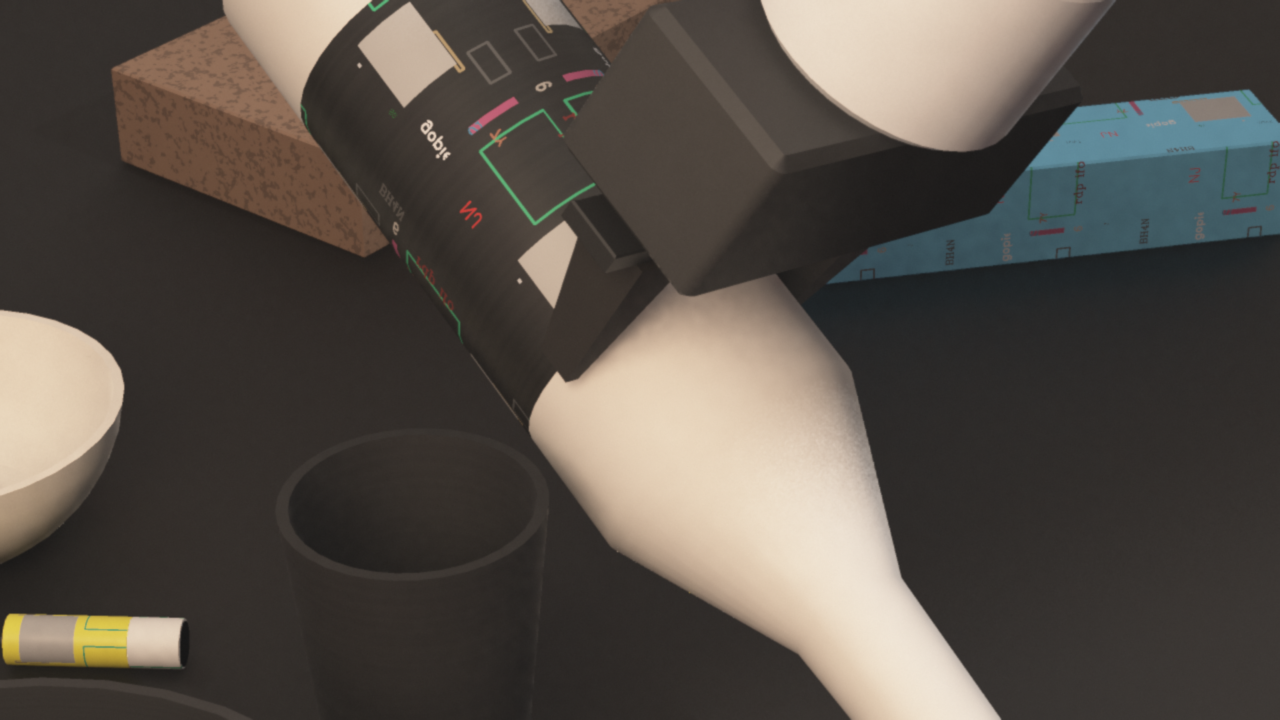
The camera's distance to the surface at (1154, 236) is greater than its distance to the surface at (246, 667) by 198 millimetres.
In camera coordinates, the battery seen at (95, 641) has a depth of 804 millimetres.
The camera depth at the surface at (681, 449) is 704 millimetres.
The range from the camera to the surface at (1148, 451) is 901 millimetres.
Measured from the camera, the surface at (169, 638) is 803 millimetres away.
